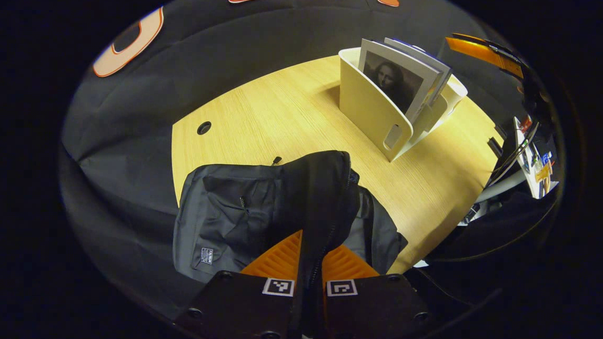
- farther one between pixel (x=172, y=119) and pixel (x=361, y=69): pixel (x=172, y=119)
- lens-to-pixel (x=370, y=274) distance: 2.9 inches
- pixel (x=432, y=208) distance to camera: 11.9 inches
- pixel (x=336, y=281) depth (from camera): 2.6 inches
- pixel (x=421, y=184) range from camera: 12.9 inches
- Distance (pixel (x=172, y=119), pixel (x=336, y=281)): 27.3 inches
- pixel (x=416, y=204) depth estimate: 12.3 inches
